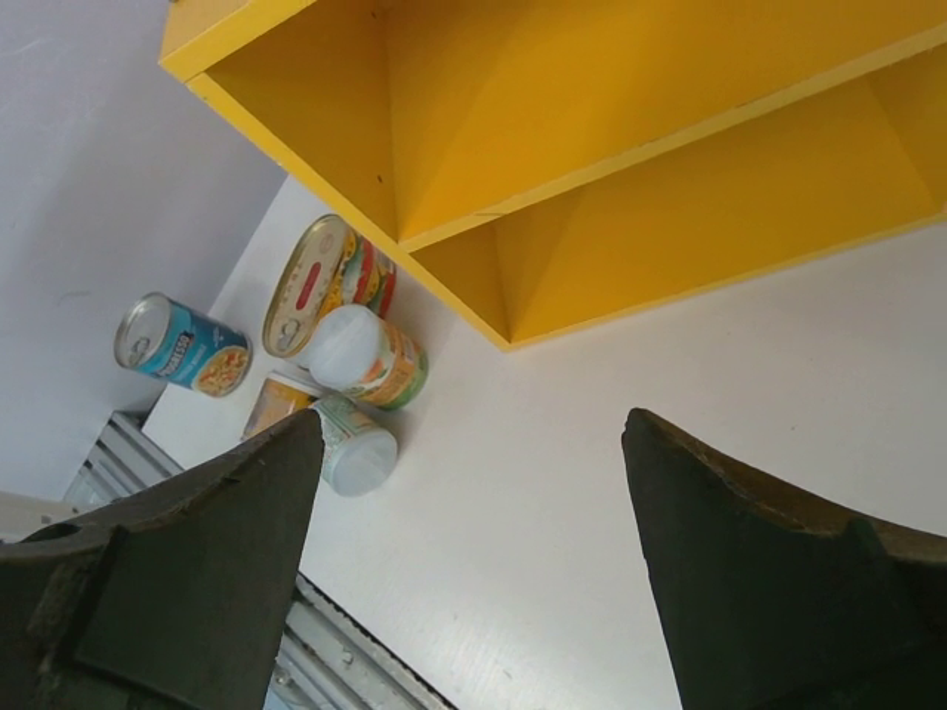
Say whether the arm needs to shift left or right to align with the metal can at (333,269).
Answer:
Left
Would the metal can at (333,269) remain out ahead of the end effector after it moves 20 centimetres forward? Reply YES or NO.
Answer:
YES
